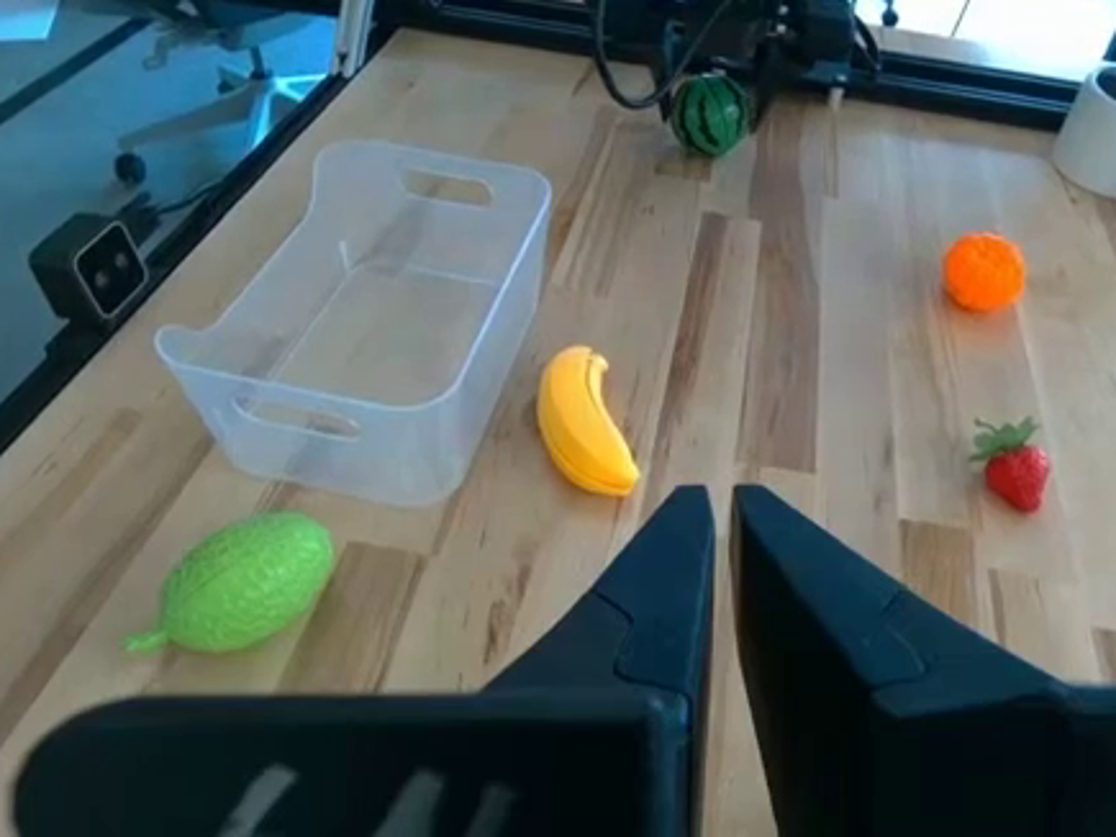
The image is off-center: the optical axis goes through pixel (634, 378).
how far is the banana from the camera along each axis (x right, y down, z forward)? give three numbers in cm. -2.7, 3.2, 41.4
